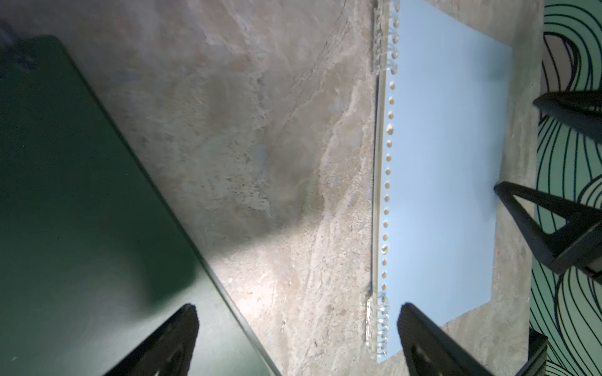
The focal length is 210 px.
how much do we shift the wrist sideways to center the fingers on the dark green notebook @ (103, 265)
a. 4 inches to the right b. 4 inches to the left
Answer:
b
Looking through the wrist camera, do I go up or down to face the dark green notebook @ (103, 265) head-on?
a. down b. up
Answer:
b
